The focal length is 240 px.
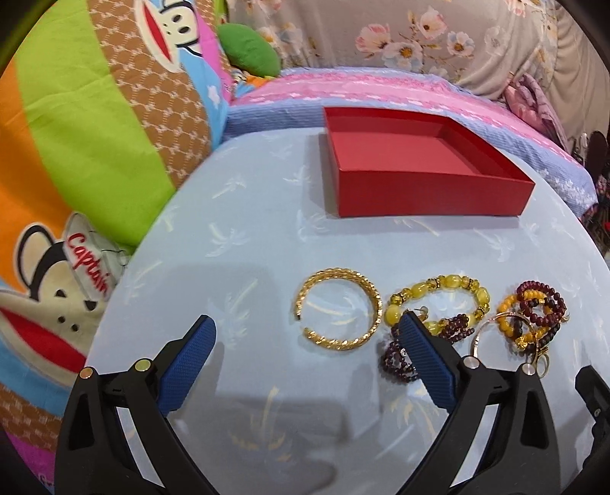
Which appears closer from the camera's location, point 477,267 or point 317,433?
point 317,433

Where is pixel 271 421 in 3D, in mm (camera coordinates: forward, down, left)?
(102, 96, 18)

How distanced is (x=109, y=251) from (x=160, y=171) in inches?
4.83

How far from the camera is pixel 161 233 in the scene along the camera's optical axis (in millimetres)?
217

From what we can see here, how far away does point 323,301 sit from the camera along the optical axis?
0.155 m

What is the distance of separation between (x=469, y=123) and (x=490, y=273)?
1.423 feet

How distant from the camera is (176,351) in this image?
0.252ft

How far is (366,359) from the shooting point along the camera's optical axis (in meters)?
0.125

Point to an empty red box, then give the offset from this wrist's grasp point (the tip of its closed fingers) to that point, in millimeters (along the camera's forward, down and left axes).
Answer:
(416, 179), offset (45, -92, -93)

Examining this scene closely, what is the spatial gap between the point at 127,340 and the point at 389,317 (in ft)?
0.640

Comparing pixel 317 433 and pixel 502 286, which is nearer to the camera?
pixel 317 433

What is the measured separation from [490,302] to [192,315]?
226mm

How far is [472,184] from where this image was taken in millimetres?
173

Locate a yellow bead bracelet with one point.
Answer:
(439, 301)

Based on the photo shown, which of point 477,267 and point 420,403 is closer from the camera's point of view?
point 420,403

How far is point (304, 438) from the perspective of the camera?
95mm

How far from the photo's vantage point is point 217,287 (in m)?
0.167

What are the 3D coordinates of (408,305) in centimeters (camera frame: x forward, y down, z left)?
(14.6, 4.0, -7.1)

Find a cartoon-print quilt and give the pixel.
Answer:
[76,152]

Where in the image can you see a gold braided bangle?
(339,308)

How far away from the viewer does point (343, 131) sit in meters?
0.345
